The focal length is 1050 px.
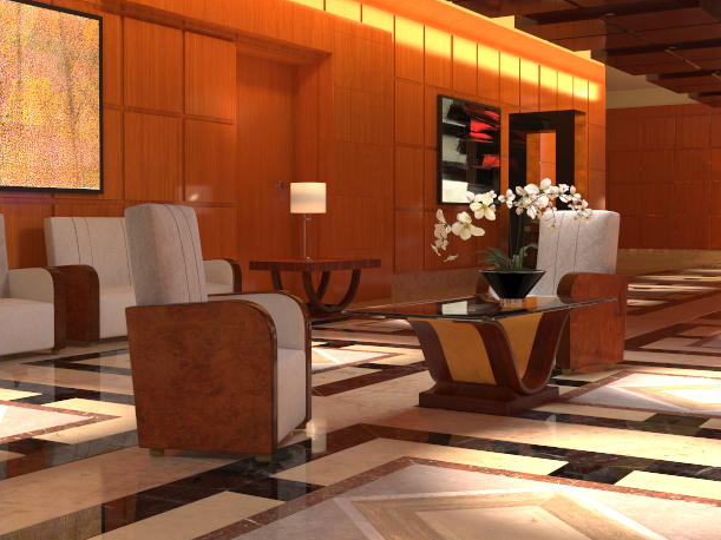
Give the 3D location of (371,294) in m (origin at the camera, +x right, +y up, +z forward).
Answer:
(0.12, -0.28, 12.11)

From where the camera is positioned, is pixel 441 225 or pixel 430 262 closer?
pixel 441 225

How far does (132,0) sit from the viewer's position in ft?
28.0

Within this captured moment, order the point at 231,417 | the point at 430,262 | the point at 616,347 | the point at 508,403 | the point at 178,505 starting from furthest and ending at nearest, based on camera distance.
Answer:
the point at 430,262 > the point at 616,347 > the point at 508,403 > the point at 231,417 > the point at 178,505

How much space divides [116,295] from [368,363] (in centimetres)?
212

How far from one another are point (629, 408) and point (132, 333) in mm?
2498

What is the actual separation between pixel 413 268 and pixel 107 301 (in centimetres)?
634

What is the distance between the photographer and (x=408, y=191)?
13176mm

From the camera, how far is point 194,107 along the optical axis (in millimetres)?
9497

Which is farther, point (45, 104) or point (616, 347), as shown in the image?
point (45, 104)

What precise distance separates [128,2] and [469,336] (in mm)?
5076

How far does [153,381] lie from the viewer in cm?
387

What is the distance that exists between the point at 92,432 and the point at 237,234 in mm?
6428

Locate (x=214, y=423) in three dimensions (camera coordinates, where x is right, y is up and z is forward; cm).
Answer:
(-54, -57, 384)

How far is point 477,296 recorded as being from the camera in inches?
224

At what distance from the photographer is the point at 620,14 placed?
12259mm

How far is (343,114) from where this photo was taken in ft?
37.7

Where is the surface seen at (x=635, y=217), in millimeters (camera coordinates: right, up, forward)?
(6743, 1302, 26258)

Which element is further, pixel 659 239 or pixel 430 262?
pixel 659 239

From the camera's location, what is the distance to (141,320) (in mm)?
3869

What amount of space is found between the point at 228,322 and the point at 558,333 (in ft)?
6.95

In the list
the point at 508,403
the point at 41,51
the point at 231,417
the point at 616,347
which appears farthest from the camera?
the point at 41,51

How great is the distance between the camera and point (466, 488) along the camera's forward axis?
3.54 meters
